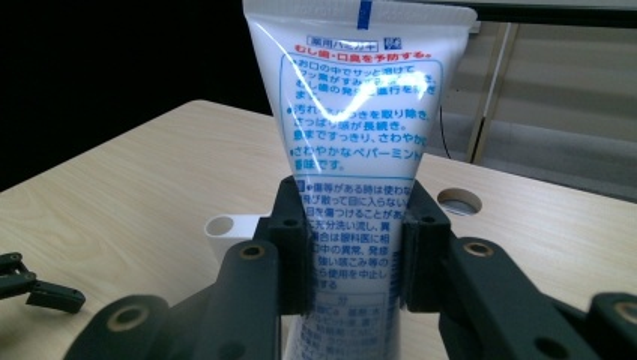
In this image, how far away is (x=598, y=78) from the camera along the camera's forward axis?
1.148 metres

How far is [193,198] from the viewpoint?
1.374 ft

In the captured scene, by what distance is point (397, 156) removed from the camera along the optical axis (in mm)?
78

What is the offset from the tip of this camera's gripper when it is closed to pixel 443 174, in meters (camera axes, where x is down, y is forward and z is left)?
(-0.013, 0.317, -0.157)

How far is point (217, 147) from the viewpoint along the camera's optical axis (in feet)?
1.699

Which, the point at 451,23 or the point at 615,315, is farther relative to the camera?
the point at 451,23

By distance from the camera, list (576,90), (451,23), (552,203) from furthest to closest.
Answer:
(576,90) → (552,203) → (451,23)

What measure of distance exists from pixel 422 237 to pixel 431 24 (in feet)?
0.164

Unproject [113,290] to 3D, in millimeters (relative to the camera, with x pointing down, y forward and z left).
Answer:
(107, 313, 197)

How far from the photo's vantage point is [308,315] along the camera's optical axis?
8.5 cm

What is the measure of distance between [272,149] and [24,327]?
1.111ft

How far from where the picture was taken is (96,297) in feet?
1.006

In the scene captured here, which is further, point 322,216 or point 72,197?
point 72,197

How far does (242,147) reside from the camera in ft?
1.683

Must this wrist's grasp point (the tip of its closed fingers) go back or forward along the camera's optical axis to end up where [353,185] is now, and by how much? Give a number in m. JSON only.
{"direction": "back", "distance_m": 0.034}

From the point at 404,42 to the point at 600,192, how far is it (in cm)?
176.0

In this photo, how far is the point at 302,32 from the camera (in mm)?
78

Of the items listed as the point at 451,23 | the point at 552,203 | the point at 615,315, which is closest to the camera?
the point at 615,315

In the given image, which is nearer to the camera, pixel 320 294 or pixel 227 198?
pixel 320 294

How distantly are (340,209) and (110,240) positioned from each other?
0.378 meters

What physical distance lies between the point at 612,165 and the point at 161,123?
1.633m

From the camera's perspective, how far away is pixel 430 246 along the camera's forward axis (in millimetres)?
77

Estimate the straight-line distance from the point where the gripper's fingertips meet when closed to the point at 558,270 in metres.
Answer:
0.297

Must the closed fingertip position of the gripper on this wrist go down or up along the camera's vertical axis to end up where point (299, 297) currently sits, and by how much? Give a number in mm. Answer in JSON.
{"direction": "down", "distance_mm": 22}

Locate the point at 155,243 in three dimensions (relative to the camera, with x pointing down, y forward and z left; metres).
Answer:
(0.071, 0.358, 0.179)

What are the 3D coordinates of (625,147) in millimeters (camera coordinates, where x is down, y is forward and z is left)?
(-122, 1245, -1180)

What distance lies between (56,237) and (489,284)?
0.463m
